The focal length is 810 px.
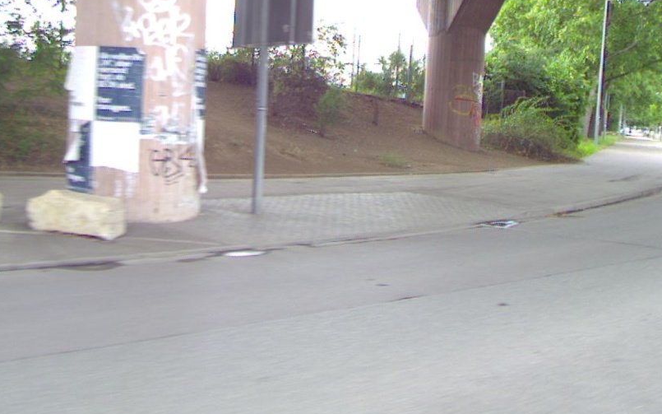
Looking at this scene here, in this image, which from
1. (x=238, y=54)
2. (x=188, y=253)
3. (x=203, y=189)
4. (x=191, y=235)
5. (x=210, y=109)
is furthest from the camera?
(x=238, y=54)

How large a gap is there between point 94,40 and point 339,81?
1755cm

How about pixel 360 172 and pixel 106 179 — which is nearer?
pixel 106 179

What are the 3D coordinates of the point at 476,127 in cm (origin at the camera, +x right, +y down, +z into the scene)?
(543, -290, 3168)

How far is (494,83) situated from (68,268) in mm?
30671

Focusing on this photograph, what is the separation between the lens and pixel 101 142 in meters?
10.9

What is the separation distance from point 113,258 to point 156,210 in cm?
261

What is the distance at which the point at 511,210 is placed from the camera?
49.3 ft

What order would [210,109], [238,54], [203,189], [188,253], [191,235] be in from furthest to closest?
[238,54]
[210,109]
[203,189]
[191,235]
[188,253]

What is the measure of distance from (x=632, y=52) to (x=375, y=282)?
54.6 meters

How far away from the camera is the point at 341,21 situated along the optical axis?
102ft

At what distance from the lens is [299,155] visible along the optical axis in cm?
2038

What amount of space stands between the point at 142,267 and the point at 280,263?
1519mm

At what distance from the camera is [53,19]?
19.3 metres

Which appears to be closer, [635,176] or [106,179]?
[106,179]

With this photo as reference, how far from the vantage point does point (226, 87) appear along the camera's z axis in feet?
84.7

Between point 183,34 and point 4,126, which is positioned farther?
point 4,126

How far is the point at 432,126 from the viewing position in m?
29.1

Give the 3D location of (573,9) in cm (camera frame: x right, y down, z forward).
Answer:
(1387, -1105, 4866)

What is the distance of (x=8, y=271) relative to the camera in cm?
761

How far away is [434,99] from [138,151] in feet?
63.3

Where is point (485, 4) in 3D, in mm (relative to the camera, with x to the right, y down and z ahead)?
(5211, -6661, 28250)

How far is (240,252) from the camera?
366 inches
